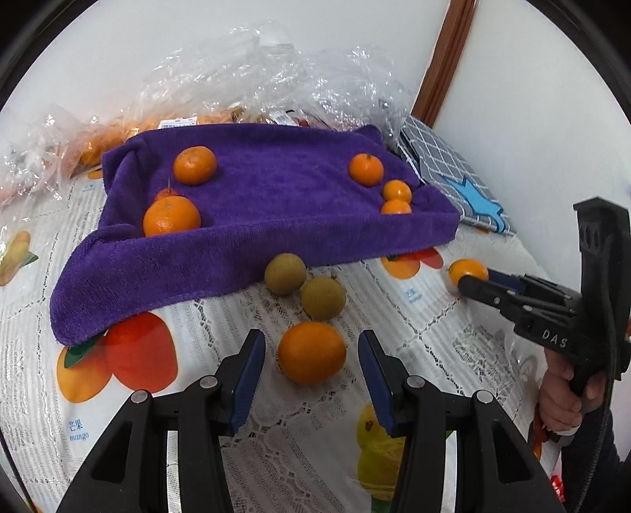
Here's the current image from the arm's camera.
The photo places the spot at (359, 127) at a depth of 35.2 cm.
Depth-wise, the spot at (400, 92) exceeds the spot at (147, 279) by 19.9 cm.
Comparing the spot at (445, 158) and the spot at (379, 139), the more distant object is the spot at (445, 158).
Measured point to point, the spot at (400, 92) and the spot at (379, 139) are 10.7 cm apart.
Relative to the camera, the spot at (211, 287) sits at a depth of 13.4 cm.
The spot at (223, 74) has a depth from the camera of 26.5 cm.
